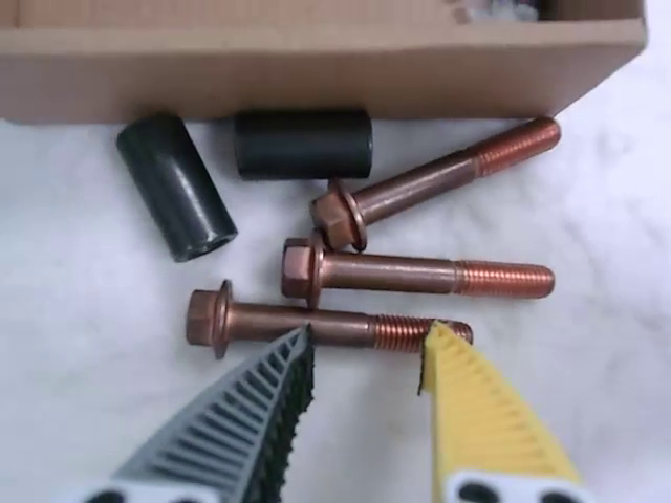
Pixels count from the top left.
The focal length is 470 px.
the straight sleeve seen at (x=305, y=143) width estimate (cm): 2.3
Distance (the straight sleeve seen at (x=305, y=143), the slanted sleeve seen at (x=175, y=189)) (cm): 4.6
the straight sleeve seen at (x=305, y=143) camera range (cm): 16.0
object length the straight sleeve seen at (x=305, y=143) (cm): 4.7
